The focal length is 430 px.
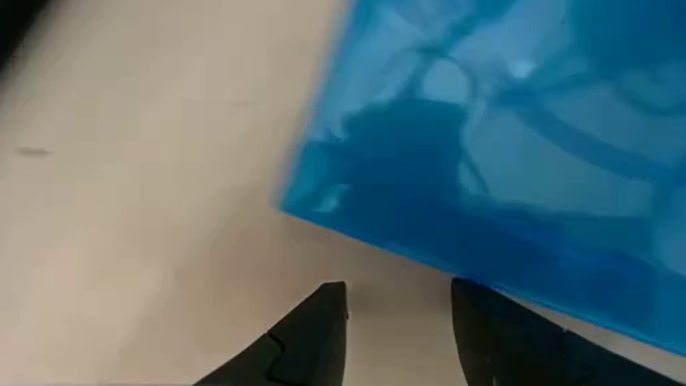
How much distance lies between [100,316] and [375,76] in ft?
0.329

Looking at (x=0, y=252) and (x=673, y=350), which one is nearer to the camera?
(x=673, y=350)

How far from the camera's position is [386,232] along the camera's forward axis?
0.358 ft

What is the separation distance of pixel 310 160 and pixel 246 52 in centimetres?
3.3

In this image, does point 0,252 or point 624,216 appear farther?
point 0,252

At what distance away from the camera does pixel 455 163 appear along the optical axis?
10.6 cm

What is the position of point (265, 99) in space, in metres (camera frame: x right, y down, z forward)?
(-0.020, -0.024, 0.113)

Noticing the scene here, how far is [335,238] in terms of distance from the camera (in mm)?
113

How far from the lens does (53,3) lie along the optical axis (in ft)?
0.386

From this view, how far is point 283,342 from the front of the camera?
0.070m

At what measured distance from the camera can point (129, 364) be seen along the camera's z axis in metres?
0.121

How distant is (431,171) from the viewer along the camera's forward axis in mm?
107

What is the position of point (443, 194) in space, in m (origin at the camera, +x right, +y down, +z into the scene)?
(0.025, 0.001, 0.107)

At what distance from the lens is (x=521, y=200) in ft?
0.343

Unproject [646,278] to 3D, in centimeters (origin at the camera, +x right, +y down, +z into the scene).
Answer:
(7.5, 2.1, 10.3)

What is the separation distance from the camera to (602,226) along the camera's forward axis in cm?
10.3

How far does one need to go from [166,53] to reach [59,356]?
3.58 inches

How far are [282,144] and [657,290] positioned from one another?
0.101 meters

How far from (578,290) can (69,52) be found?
147 mm

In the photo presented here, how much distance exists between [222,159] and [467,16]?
7.1 centimetres
